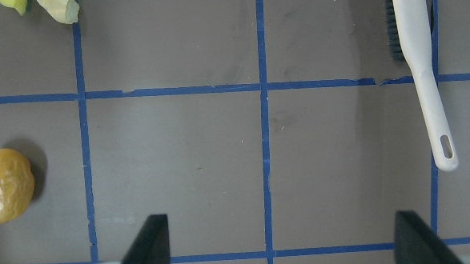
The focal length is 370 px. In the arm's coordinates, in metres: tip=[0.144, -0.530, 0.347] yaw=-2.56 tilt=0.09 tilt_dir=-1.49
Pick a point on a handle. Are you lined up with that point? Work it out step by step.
Handle: pixel (439, 136)
Spot straight below the gripper: (252, 124)
Error right in the picture: about 0.223 m
Error up in the picture: about -0.012 m
Picture right, in the arm's axes = (cos(yaw), sin(yaw)) = (cos(-2.56), sin(-2.56)) = (-0.836, -0.549)
Picture up, in the arm's axes = (-sin(yaw), cos(yaw)) = (0.549, -0.836)
Move = error right * picture right + error up * picture up = 0.223 * (-0.836, -0.549) + (-0.012) * (0.549, -0.836) = (-0.193, -0.112) m
Target = tip + move = (0.144, -0.530) + (-0.193, -0.112) = (-0.049, -0.642) m
Length of the move = sqrt((-0.193)^2 + (-0.112)^2) = 0.223 m
Lined up (within 0.02 m)? 0.223 >= 0.02, so no
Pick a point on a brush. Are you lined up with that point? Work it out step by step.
Brush: pixel (409, 36)
Spot straight below the gripper: (252, 124)
Error right in the picture: about 0.193 m
Error up in the picture: about 0.110 m
Picture right, in the arm's axes = (cos(yaw), sin(yaw)) = (cos(-2.56), sin(-2.56)) = (-0.836, -0.549)
Picture up, in the arm's axes = (-sin(yaw), cos(yaw)) = (0.549, -0.836)
Move = error right * picture right + error up * picture up = 0.193 * (-0.836, -0.549) + 0.110 * (0.549, -0.836) = (-0.101, -0.198) m
Target = tip + move = (0.144, -0.530) + (-0.101, -0.198) = (0.043, -0.728) m
Length of the move = sqrt((-0.101)^2 + (-0.198)^2) = 0.222 m
Lined up (within 0.02 m)? 0.222 >= 0.02, so no
